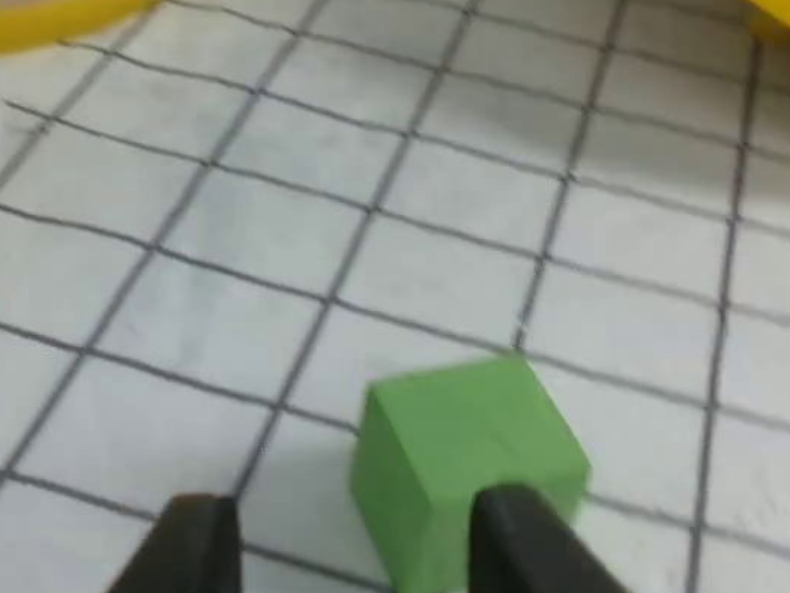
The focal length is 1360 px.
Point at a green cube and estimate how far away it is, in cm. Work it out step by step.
Position in the image: (466, 430)
Endpoints: (361, 510), (566, 421)
Apparent size = sqrt((566 - 361)**2 + (510 - 421)**2) = 223 px
Physical size ~ 4.7 cm
Depth = focal length * physical size / apparent size = 1360 * 4.7 / 223 = 28.7 cm
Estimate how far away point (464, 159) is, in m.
0.393
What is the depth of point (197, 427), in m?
0.303
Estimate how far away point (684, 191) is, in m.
0.391
